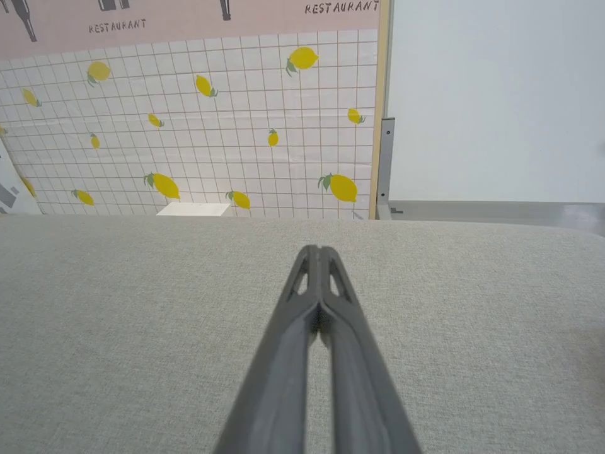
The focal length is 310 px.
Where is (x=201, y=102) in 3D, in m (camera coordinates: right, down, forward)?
(-0.283, -0.352, 0.882)

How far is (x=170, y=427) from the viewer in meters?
0.210

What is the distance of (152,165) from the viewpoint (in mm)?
1012

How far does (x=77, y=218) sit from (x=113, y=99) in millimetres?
567

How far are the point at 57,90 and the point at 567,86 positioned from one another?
1.505 m

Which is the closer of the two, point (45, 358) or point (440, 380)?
point (440, 380)

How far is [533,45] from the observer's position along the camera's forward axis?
825mm

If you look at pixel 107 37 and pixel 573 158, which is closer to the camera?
pixel 107 37

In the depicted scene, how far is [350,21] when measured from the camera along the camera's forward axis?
2.393 ft

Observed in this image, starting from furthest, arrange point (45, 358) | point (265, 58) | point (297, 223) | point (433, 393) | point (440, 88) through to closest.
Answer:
1. point (440, 88)
2. point (265, 58)
3. point (297, 223)
4. point (45, 358)
5. point (433, 393)

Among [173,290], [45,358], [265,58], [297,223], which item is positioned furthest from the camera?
[265,58]

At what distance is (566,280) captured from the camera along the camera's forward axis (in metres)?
0.314

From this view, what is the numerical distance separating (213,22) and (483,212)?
1.035 m

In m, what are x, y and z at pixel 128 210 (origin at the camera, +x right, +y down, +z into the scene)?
(-0.622, -0.060, 1.124)

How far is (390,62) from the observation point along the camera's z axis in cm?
90.4

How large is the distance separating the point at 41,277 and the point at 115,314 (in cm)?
14.3

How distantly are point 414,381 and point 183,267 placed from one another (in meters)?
0.267

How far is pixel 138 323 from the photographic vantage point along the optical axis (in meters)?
0.290

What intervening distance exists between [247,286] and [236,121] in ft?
2.254

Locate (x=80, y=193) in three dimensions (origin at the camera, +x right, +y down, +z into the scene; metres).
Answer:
(-0.796, -0.119, 1.119)

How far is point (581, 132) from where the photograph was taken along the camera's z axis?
91.0 centimetres

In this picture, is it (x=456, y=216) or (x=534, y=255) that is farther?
(x=456, y=216)

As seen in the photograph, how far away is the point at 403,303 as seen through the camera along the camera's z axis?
0.292m
